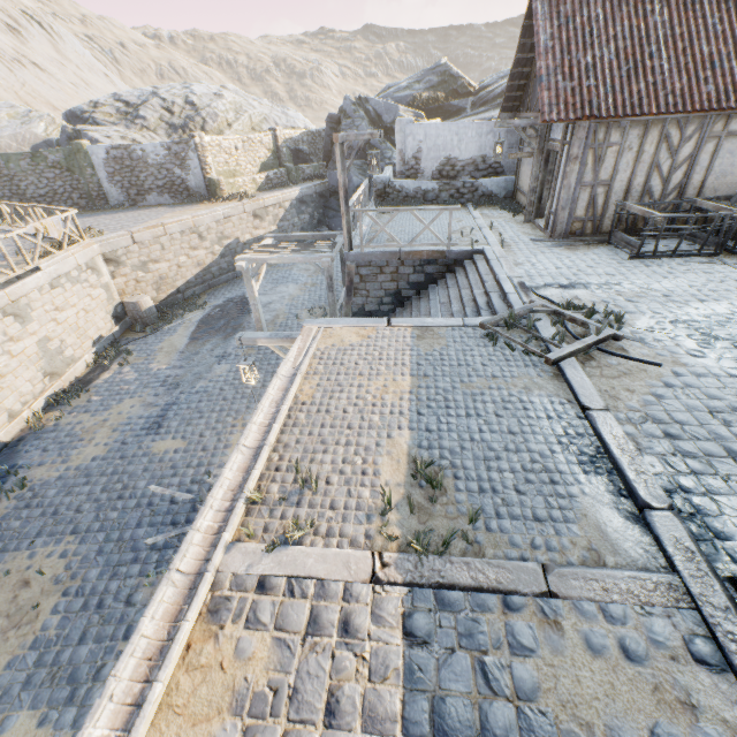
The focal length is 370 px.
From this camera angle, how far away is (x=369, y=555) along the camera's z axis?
3.29 m

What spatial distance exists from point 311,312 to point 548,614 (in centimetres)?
1381

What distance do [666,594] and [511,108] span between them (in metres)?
15.8

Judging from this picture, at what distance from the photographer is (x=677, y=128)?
29.6 ft

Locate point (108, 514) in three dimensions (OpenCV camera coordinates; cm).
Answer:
(-545, 306, 773)

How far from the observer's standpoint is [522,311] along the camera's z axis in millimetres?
6727

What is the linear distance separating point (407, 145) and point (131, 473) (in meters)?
15.6

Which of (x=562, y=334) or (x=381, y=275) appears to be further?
(x=381, y=275)

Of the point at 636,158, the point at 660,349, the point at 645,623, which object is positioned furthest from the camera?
the point at 636,158

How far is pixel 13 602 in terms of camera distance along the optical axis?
634cm

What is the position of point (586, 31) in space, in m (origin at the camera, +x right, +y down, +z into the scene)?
(5.57, -8.60, 9.41)

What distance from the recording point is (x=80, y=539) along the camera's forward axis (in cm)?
728

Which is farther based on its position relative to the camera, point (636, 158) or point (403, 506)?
point (636, 158)

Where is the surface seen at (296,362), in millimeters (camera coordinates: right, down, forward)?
(-1186, -104, 6070)

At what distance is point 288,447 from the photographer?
14.8 feet

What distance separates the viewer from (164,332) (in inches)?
580

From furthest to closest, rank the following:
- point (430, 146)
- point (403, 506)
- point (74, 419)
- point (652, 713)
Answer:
point (430, 146) → point (74, 419) → point (403, 506) → point (652, 713)

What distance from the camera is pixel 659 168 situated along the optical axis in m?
9.48

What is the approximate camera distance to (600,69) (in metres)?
9.19

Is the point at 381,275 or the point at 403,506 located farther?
the point at 381,275

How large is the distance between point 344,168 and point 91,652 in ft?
36.6

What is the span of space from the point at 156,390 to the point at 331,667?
10.9m

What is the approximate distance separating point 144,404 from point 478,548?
10660 mm
